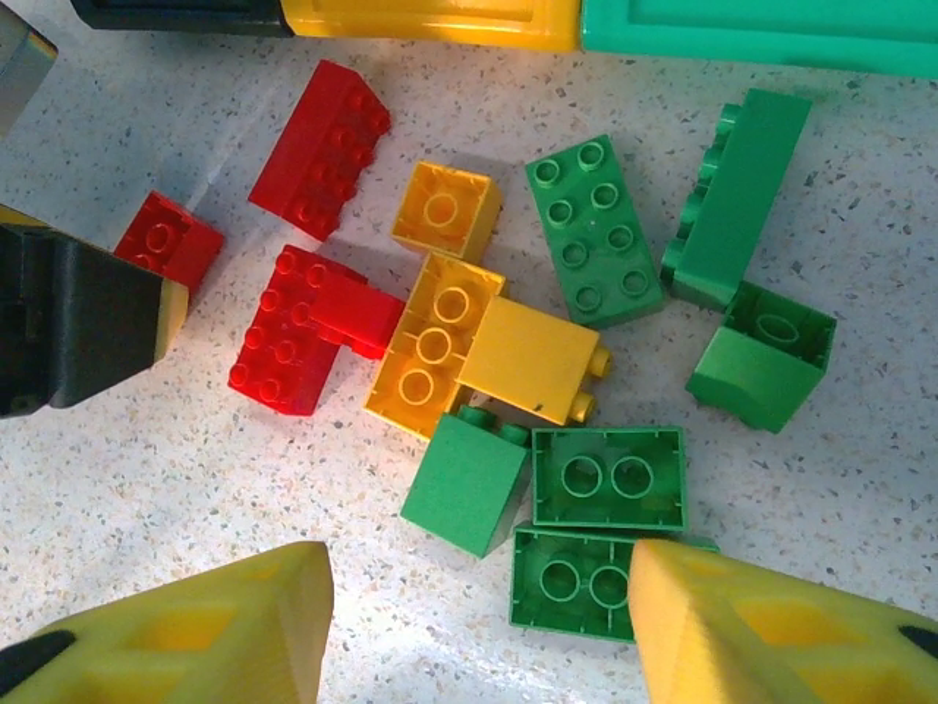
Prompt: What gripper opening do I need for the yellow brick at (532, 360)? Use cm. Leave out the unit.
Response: 4

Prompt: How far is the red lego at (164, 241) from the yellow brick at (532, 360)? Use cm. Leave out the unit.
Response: 18

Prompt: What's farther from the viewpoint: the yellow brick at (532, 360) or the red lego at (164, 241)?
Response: red lego

